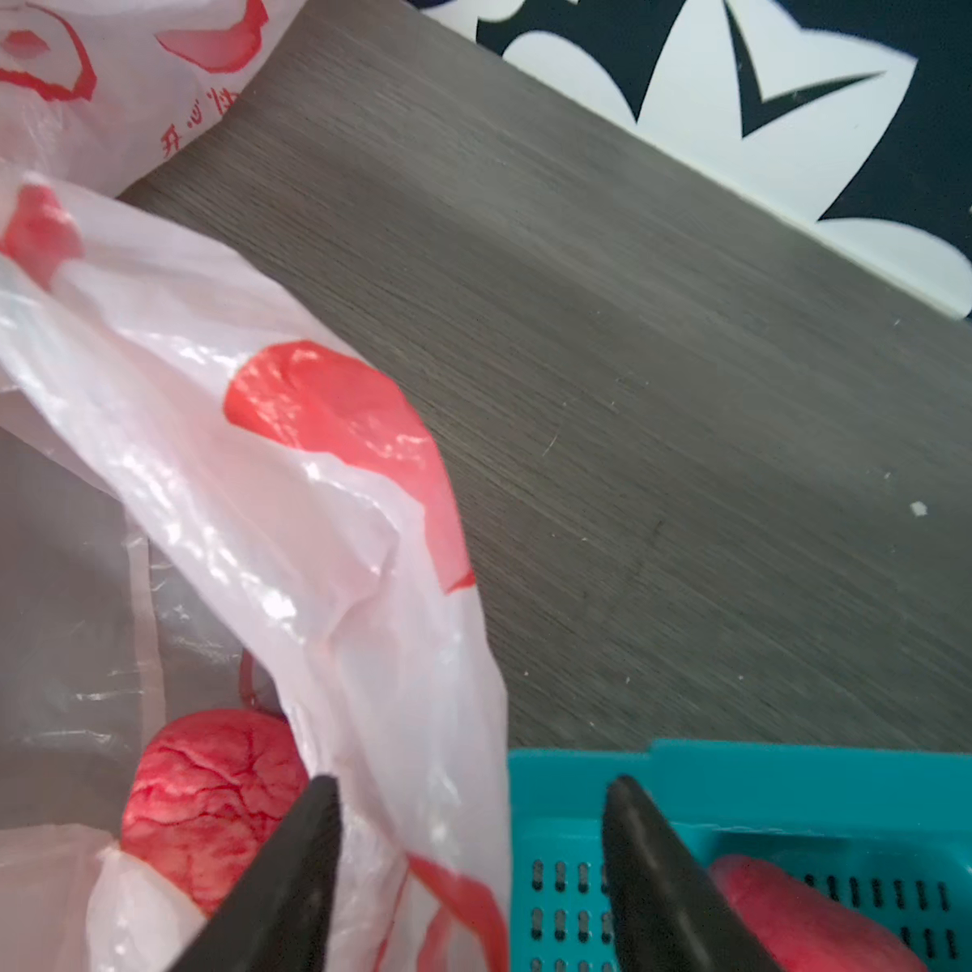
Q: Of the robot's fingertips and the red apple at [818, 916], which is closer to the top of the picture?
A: The robot's fingertips are nearer the top of the picture than the red apple at [818, 916].
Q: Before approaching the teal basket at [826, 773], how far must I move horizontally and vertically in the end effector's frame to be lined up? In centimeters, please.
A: To center the teal basket at [826, 773] on the tool axis, the gripper moves 8.1 centimeters to the right and 2.9 centimeters down.
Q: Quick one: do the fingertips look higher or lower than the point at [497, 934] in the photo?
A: The fingertips are higher in the photo.
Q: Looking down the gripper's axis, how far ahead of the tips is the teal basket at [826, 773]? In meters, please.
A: Roughly 0.028 meters.
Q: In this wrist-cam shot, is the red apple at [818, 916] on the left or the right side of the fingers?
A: I'd say right.
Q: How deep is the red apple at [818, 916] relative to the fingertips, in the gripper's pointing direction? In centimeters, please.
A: 3.4 centimeters from the fingertips.
